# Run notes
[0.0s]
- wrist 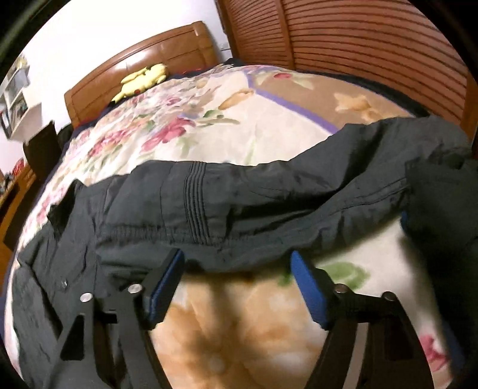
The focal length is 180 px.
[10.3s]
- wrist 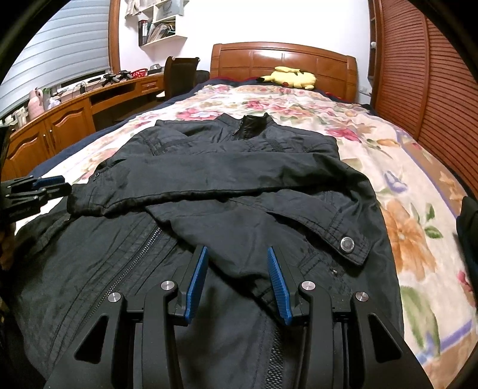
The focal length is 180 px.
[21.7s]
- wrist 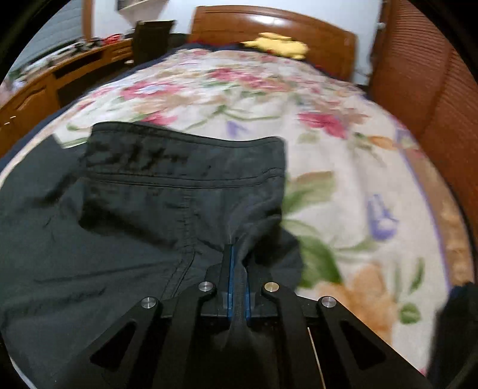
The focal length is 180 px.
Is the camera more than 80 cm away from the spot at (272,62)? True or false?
true
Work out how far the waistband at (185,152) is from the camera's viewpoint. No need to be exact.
approx. 23 cm
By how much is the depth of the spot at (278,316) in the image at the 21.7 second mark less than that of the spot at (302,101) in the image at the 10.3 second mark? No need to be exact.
111 cm
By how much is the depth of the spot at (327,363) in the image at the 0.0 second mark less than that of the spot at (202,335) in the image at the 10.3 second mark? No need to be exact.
8 cm
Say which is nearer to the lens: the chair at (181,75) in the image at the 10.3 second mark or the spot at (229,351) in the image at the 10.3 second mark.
the spot at (229,351) in the image at the 10.3 second mark
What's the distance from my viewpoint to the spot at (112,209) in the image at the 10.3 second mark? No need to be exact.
approx. 21 cm
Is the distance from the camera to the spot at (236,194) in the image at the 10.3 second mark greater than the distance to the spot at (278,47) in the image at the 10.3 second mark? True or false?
false
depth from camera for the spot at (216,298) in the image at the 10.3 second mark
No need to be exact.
approx. 14 cm
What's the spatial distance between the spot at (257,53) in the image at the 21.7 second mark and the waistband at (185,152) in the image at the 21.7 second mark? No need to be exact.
approx. 141 cm
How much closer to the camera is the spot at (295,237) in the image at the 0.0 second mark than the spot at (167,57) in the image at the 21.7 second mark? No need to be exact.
92 cm
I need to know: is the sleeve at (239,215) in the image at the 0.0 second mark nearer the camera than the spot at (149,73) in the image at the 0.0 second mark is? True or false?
true
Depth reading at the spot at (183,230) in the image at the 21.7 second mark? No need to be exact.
approx. 20 cm
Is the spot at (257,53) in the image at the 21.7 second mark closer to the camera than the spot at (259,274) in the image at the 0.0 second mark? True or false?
false
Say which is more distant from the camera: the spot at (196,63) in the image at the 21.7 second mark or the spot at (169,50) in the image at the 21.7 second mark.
the spot at (169,50) in the image at the 21.7 second mark
